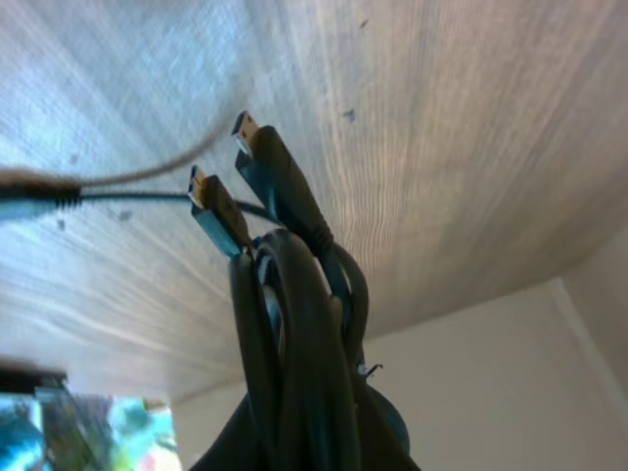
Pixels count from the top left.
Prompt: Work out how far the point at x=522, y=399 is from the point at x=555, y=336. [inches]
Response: 5.2 in

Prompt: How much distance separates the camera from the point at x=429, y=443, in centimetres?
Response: 75.1 cm

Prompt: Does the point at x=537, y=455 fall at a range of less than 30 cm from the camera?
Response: nope

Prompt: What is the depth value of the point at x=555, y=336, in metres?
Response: 0.795 m

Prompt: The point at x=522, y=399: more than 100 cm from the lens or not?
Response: nope

